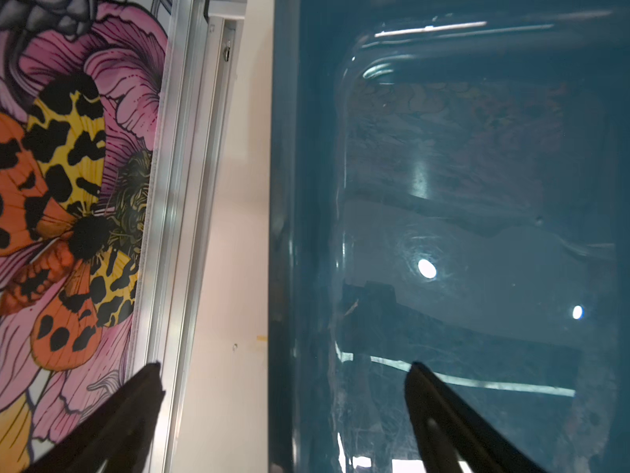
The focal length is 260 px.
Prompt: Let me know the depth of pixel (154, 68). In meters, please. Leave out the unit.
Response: 0.177

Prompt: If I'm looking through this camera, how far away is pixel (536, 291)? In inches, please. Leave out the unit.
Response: 5.9

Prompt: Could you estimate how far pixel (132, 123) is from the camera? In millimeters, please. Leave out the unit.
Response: 163

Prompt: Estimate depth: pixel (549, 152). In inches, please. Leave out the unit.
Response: 5.7

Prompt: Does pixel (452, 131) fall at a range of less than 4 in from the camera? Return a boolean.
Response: false

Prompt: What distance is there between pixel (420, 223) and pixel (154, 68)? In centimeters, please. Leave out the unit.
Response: 20.3

